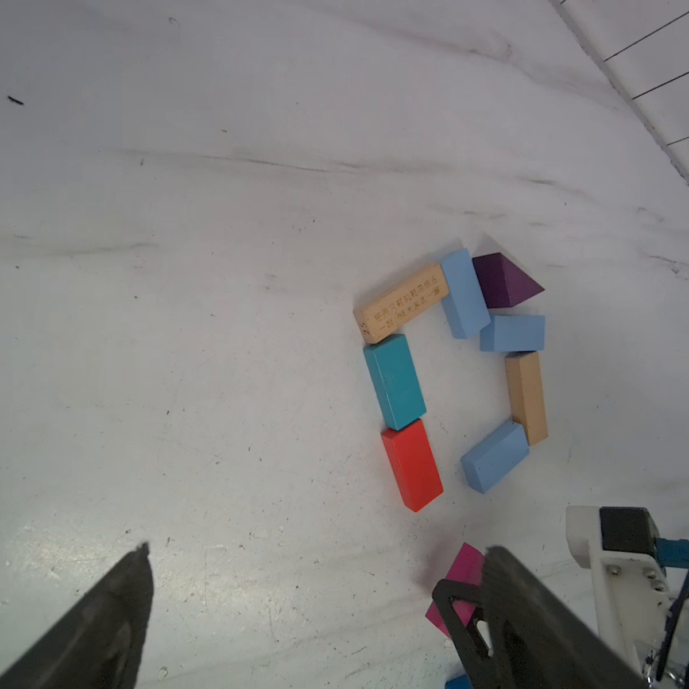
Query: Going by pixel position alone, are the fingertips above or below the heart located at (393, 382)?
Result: Below.
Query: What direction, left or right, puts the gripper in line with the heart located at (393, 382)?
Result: Right.
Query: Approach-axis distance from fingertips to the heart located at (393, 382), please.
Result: 22.0 cm.
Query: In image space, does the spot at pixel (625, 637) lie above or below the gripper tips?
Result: Below.
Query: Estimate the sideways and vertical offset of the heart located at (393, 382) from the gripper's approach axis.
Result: Right by 8.1 cm and down by 9.0 cm.
